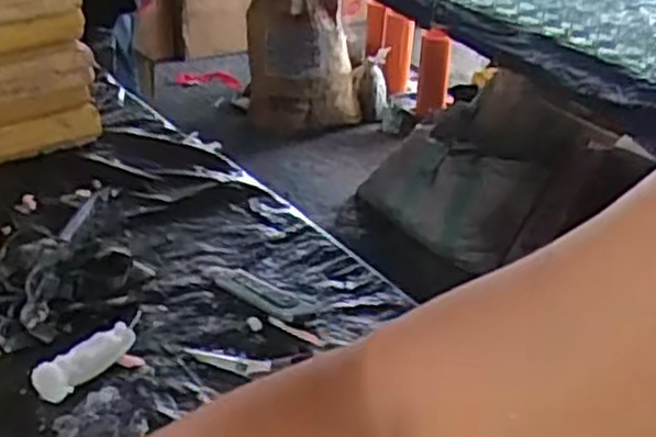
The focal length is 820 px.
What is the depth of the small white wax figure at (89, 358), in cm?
70.4
